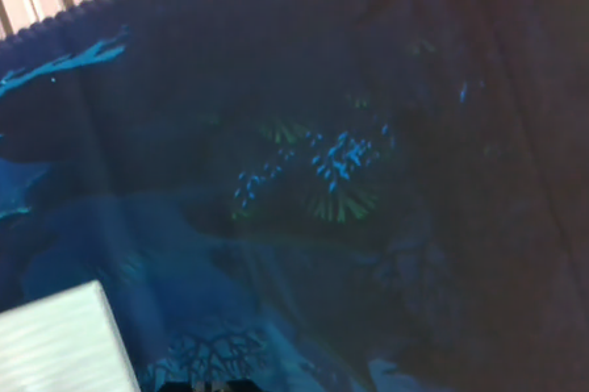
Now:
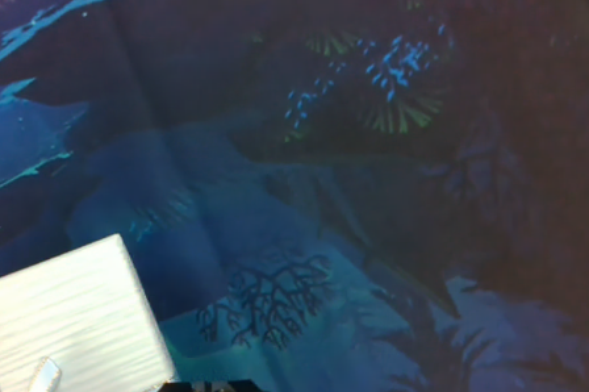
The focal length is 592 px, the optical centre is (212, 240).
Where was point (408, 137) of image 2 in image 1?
[345, 226]
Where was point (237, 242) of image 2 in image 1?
[180, 308]
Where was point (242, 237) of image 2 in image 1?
[185, 303]
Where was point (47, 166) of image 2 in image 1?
[6, 219]
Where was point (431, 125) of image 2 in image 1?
[367, 217]
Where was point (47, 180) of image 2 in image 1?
[6, 232]
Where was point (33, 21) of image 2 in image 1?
[3, 81]
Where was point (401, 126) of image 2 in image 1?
[339, 216]
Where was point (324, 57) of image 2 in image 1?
[274, 144]
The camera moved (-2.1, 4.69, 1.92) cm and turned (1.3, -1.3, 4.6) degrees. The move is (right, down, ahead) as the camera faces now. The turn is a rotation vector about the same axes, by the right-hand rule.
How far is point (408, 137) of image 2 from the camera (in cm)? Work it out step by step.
Match in image 1: (345, 226)
Lens distortion: small
With the camera's turn undone = (345, 226) rotated by (-1.3, 1.3, -4.6) degrees = (358, 228)
Disparity in y = 228 - 137 = 91 px
Pixels from centre = 228 - 240 = -12 px
Depth = (focal length × move down - pixels from centre × move ahead) / disparity = (592 × 4.69 - (-12) × 1.92) / 91 = (2776.48 - (-23.04)) / 91 = 2799.52 / 91 = 30.8 cm
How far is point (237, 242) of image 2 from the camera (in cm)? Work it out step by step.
Match in image 1: (180, 308)
Lens distortion: small
With the camera's turn undone = (180, 308) rotated by (-1.3, 1.3, -4.6) degrees = (199, 323)
Disparity in y = 323 - 242 = 81 px
Pixels from centre = 323 - 240 = 83 px
Depth = (focal length × move down - pixels from centre × move ahead) / disparity = (592 × 4.69 - 83 × 1.92) / 81 = (2776.48 - 159.36) / 81 = 2617.12 / 81 = 32.3 cm
